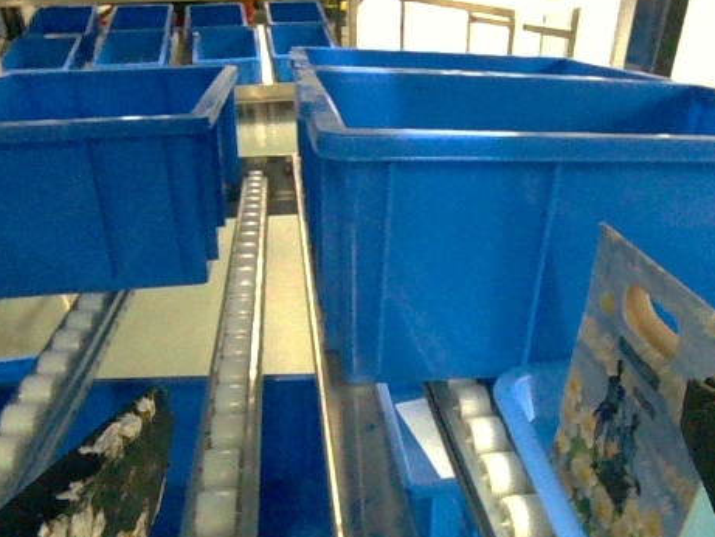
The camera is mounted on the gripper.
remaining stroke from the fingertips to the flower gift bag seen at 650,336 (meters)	0.142
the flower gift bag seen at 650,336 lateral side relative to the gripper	right
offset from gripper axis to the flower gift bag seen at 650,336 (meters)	0.106 to the right / 0.093 down
